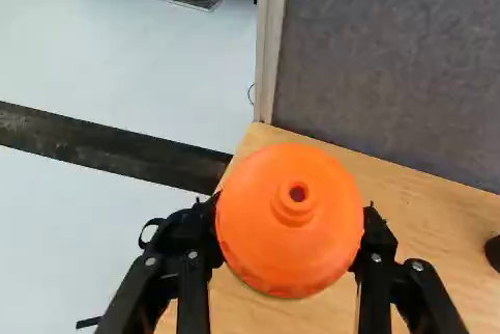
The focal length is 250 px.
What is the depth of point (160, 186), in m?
1.220
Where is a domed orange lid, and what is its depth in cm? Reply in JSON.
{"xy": [289, 223], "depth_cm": 10.6}
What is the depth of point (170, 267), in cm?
11.9
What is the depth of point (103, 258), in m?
1.009
